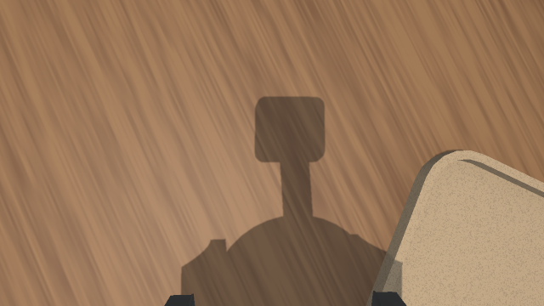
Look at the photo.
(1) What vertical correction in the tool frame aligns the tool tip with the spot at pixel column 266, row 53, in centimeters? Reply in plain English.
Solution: The TCP, moving up or down in the tool frame to center on the spot at pixel column 266, row 53, needs to go 7.7cm up.
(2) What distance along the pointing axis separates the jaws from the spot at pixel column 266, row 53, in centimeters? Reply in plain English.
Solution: Along where the gripper points, the separation between its tips and the spot at pixel column 266, row 53 is 10.9cm.
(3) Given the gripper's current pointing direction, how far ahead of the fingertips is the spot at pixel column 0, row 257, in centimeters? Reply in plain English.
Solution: Along the gripper's pointing direction, the spot at pixel column 0, row 257 lies ahead of the fingertips by 5.1cm.
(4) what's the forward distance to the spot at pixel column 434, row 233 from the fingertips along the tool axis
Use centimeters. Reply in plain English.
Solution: Looking down the gripper's axis, the fingertips are behind the spot at pixel column 434, row 233 by 6.9cm.
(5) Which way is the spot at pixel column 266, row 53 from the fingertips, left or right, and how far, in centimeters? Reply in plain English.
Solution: Relative to the jaws, the side-to-side position of the spot at pixel column 266, row 53 is 0.6cm to the left.
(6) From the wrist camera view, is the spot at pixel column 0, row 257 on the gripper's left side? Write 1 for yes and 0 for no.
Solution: 1
